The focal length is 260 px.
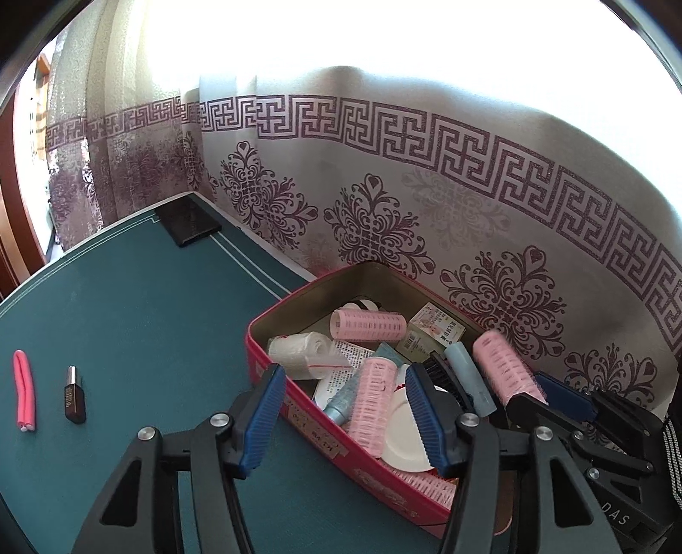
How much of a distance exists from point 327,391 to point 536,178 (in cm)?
23.2

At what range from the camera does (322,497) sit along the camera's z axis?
15.0cm

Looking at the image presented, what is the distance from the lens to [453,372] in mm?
199

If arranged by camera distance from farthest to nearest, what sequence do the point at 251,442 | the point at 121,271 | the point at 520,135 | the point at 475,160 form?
the point at 121,271 > the point at 475,160 > the point at 520,135 > the point at 251,442

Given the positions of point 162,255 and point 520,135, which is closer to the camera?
point 520,135

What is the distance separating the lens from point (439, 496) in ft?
0.387

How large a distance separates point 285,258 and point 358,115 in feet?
0.746

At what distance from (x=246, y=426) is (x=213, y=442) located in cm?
1.3

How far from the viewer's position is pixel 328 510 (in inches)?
5.57

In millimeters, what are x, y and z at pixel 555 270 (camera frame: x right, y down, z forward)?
(175, -10, 163)

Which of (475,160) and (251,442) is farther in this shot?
(475,160)

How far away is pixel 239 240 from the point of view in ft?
1.262

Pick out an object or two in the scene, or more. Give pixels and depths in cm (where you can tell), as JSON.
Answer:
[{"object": "rolled white plastic bag", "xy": [298, 349], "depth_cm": 19.1}, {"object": "pale blue tube", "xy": [341, 405], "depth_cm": 17.6}, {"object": "pink foam stick", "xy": [28, 390]}, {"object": "patterned curtain", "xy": [427, 191], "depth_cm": 21.7}, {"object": "small dark bottle", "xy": [75, 395]}, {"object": "flat black case", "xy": [187, 218], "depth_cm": 40.2}]

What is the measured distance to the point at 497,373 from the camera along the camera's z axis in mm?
170

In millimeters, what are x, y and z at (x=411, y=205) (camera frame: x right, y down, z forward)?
(65, -67, 235)

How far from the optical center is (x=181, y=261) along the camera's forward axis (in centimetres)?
33.2

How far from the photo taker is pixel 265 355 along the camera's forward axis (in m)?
0.170

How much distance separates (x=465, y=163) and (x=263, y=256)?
28.6 centimetres
